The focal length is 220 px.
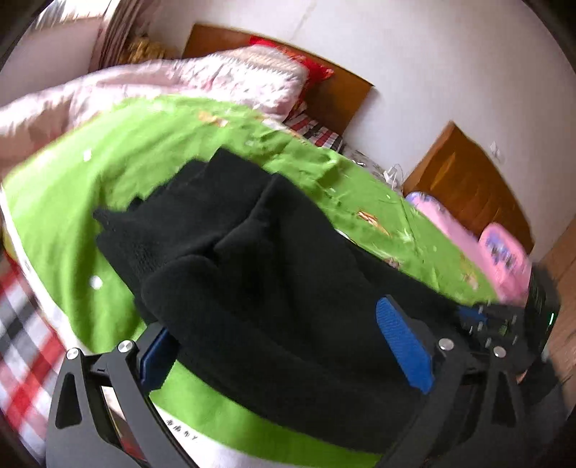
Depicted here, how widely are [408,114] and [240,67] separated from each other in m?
1.19

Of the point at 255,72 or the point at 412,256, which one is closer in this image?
the point at 412,256

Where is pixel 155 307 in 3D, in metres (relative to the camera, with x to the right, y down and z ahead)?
(-0.063, 0.033, 0.089)

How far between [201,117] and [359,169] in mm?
379

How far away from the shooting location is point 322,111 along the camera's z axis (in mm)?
1413

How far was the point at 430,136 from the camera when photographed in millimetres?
1309

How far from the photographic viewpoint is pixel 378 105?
1.30 meters

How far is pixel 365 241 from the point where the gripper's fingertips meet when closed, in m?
0.19

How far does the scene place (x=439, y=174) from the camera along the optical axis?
1327mm

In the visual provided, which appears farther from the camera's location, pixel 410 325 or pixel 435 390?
pixel 410 325

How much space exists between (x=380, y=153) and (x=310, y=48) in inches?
37.73

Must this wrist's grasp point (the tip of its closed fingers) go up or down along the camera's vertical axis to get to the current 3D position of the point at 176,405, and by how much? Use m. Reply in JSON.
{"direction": "down", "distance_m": 0.068}

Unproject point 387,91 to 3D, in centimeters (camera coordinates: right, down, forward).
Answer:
(71.0, -103.9, 121.9)

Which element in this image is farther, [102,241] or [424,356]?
[102,241]

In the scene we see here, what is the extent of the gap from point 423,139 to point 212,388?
183.5 centimetres

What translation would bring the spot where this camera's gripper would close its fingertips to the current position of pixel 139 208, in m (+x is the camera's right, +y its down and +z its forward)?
(-0.118, -0.058, 0.018)

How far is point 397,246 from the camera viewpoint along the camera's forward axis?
0.32m

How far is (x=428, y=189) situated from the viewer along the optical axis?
140.3 cm

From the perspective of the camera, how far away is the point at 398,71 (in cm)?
109.8

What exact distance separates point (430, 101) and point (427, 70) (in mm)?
252

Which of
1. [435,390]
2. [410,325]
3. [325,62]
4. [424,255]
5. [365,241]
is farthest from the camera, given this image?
[325,62]

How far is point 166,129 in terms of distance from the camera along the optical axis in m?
0.23

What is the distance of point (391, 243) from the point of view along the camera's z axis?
0.31 meters

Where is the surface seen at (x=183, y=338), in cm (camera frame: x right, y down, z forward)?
(-4.8, 4.6, 8.7)

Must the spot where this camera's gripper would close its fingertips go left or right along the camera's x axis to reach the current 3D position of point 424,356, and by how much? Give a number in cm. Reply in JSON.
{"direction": "right", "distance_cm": 5.2}

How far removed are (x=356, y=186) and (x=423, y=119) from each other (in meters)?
1.43

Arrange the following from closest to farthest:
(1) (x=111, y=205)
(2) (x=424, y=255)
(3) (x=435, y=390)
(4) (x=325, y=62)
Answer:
(3) (x=435, y=390) → (1) (x=111, y=205) → (2) (x=424, y=255) → (4) (x=325, y=62)
